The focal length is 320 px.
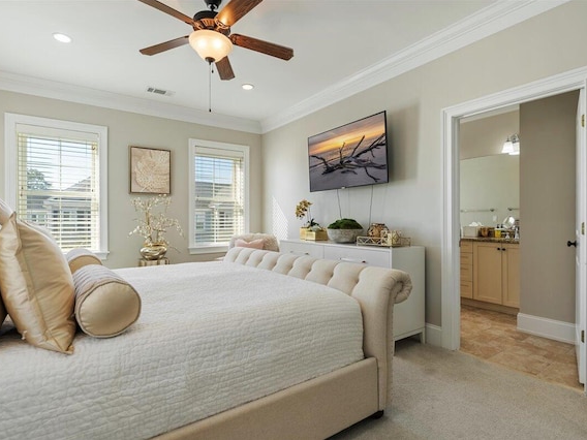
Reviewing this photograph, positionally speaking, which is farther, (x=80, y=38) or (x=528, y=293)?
(x=528, y=293)

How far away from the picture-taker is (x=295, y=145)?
4749 millimetres

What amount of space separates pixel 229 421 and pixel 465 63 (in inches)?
122

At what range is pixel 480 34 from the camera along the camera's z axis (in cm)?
265

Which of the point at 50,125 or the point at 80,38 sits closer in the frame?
the point at 80,38

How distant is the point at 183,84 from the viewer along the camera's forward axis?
150 inches

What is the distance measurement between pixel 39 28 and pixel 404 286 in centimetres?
347

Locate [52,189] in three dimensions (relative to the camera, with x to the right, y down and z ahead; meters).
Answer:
(-2.90, -0.37, 3.77)

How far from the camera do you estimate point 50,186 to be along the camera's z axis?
376 cm

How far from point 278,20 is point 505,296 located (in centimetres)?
390

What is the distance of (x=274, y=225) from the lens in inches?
204

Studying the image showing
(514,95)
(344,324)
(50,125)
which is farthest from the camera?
(50,125)

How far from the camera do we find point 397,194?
131 inches

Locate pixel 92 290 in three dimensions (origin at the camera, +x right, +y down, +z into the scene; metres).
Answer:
(-0.70, 0.25, 1.11)

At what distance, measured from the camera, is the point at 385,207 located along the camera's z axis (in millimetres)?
3448

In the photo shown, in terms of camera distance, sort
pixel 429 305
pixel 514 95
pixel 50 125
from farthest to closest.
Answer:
1. pixel 50 125
2. pixel 429 305
3. pixel 514 95

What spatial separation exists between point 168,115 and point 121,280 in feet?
12.9

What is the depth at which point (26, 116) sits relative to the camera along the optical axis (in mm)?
3571

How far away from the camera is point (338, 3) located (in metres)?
2.42

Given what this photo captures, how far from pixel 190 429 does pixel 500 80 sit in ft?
9.96

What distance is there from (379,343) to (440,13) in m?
2.53

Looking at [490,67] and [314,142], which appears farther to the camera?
[314,142]

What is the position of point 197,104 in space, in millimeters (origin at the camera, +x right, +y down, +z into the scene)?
(-1356, -1629, 4516)
